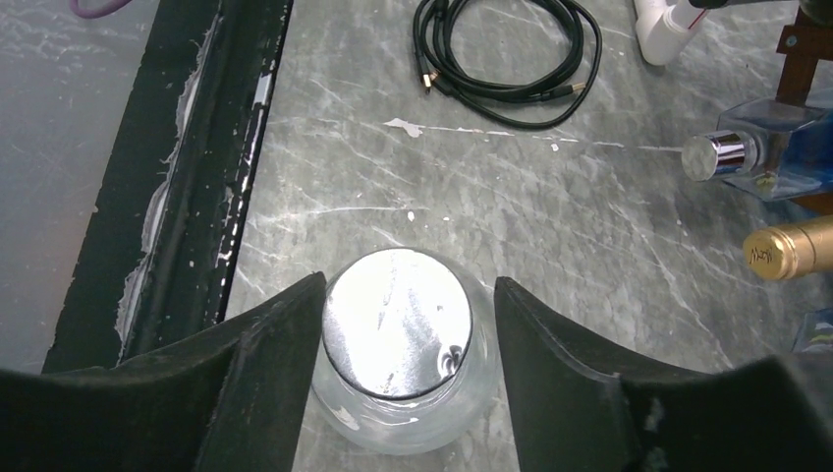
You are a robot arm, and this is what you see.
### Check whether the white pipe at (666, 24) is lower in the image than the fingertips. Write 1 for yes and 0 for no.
0.

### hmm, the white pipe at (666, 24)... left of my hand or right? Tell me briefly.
Compared with the jaws, the white pipe at (666, 24) is off to the right.

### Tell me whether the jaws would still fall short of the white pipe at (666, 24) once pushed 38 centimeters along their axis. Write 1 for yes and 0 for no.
0

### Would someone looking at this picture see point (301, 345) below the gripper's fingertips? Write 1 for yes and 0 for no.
1.

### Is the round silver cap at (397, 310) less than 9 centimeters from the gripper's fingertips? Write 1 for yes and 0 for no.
1

